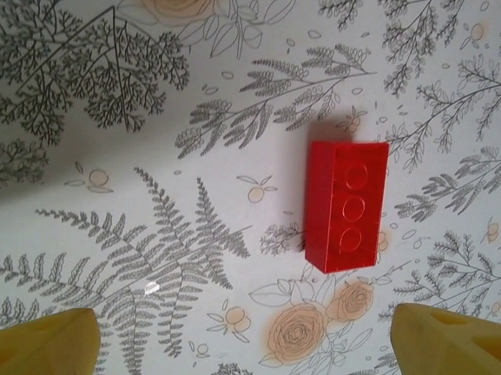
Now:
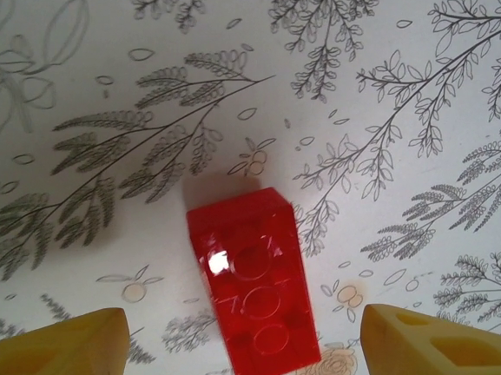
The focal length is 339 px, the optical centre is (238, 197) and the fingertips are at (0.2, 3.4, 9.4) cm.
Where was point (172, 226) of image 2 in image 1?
[295, 151]
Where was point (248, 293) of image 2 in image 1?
[349, 198]
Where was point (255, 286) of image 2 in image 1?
[354, 194]
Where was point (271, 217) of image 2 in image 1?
[374, 149]
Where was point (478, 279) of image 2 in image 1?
[454, 252]
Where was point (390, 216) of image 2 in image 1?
[415, 187]
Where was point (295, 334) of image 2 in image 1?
[365, 239]
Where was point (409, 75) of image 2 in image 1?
[442, 97]
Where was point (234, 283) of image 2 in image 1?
[342, 188]
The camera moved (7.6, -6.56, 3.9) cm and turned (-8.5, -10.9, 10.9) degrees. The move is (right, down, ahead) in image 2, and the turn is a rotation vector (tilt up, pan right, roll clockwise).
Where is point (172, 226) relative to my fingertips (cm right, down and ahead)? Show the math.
Same point in image 1: (295, 151)
Lens distortion: small
Without the rotation = (295, 151) rotated by (8.5, 10.9, -10.9) degrees = (352, 77)
Disparity in x = 352 − 172 = 180 px
Pixels from centre = 352 − 238 = 114 px
Depth = (focal length × move right − pixels from centre × move ahead) ÷ disparity = (339 × 7.6 − 114 × 3.9) ÷ 180 = (2576.4 − 444.6) ÷ 180 = 2131.8 ÷ 180 = 11.8 cm
Right of the camera = (x − centre x) × depth ÷ focal length = (172 − 238) × 11.8 ÷ 339 = -2.3 cm
Down from the camera = (y − centre y) × depth ÷ focal length = (226 − 197) × 11.8 ÷ 339 = 1.0 cm
From the fingertips = (right, down, depth) − fingertips = (-2.3, 1.0, 11.8) − (0.2, 3.4, 9.4) = (-2.5, -2.4, 2.4) cm
Between the fingers? no
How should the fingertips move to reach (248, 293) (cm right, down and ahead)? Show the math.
Same point in image 1: (349, 198)
Lens distortion: small
Without the rotation = (349, 198) rotated by (8.5, 10.9, -10.9) degrees = (421, 115)
Disparity in y = 115 − 293 = -178 px
Pixels from centre = 115 − 197 = -82 px
Depth = (focal length × move down − pixels from centre × move ahead) ÷ disparity = (339 × (-6.56) − (-82) × 3.9) ÷ (-178) = (-2223.84 − (-319.8)) ÷ (-178) = -1904.04 ÷ (-178) = 10.7 cm
Right of the camera = (x − centre x) × depth ÷ focal length = (248 − 238) × 10.7 ÷ 339 = 0.3 cm
Down from the camera = (y − centre y) × depth ÷ focal length = (293 − 197) × 10.7 ÷ 339 = 3.0 cm
From the fingertips = (right, down, depth) − fingertips = (0.3, 3.0, 10.7) − (0.2, 3.4, 9.4) = (0.1, -0.4, 1.3) cm
Between the fingers? maybe
